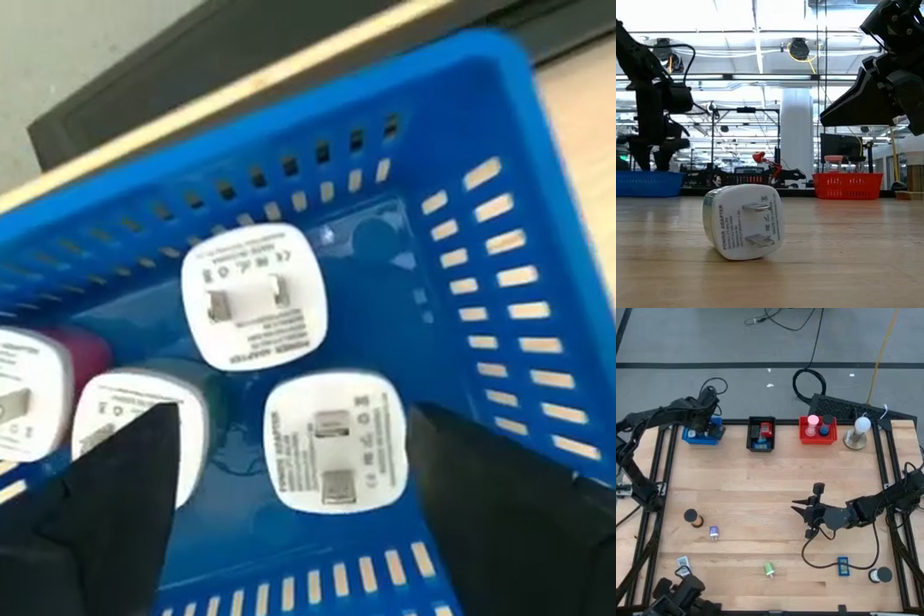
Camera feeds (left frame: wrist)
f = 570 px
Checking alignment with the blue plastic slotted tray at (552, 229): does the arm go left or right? Right
